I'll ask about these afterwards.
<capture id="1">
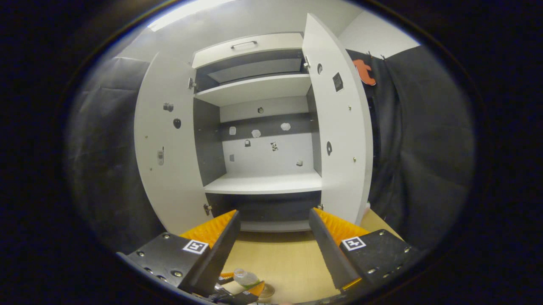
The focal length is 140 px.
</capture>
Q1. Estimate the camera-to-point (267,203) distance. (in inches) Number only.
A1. 30.0

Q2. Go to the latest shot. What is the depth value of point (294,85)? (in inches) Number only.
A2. 20.3

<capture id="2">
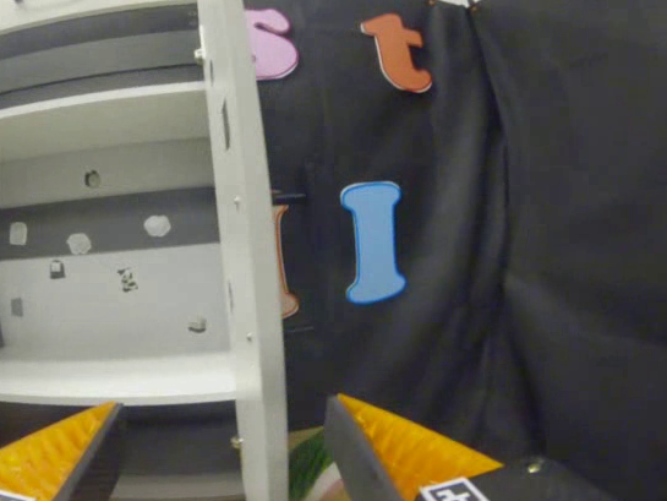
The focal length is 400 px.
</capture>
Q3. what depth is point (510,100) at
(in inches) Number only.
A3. 40.8

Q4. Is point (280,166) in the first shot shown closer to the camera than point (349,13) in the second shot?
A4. Yes.

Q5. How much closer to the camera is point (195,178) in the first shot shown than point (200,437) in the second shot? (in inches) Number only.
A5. 7.9

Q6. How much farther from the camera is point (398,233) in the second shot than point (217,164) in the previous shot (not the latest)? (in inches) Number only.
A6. 12.5

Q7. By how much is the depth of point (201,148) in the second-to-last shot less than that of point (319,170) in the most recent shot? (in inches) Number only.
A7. 14.8

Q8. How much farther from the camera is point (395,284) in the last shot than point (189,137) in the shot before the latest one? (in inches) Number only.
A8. 23.4

